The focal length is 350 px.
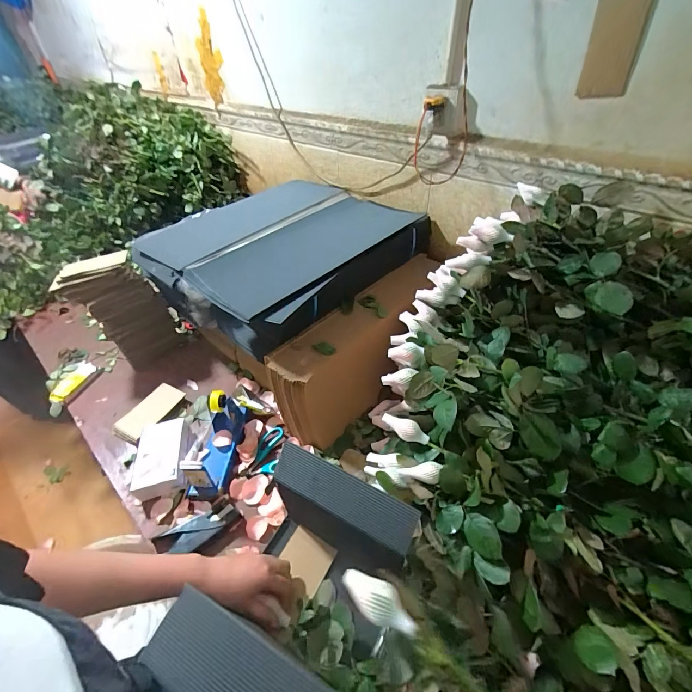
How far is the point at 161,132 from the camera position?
135.4 centimetres

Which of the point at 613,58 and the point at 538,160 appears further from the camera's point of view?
the point at 538,160

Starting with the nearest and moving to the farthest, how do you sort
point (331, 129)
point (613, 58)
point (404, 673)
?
point (404, 673)
point (613, 58)
point (331, 129)

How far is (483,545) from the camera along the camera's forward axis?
462 mm

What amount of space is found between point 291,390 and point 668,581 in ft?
1.959

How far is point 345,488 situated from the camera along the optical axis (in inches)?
19.34

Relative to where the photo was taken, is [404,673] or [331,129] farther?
[331,129]

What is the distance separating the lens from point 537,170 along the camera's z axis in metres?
0.716

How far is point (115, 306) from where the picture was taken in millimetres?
842

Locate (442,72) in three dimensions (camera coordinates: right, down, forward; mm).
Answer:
(230, -652, 810)

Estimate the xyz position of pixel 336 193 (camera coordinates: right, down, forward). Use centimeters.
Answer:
(-3.2, -47.9, 107.8)

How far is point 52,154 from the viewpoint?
55.69 inches

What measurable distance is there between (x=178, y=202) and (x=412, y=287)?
113.0 cm

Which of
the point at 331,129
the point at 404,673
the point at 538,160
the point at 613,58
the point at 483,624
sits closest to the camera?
the point at 404,673

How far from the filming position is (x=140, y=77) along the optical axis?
157.9cm

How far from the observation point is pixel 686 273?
1.934ft

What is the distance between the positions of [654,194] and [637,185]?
0.031 m

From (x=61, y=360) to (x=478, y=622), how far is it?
1.166m

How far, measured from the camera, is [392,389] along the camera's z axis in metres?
0.757

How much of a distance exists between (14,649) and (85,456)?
2040 mm

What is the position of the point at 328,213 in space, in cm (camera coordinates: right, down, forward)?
(-4.9, -36.4, 94.4)

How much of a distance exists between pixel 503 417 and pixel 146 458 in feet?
2.231

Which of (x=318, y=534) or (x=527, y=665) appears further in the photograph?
(x=318, y=534)
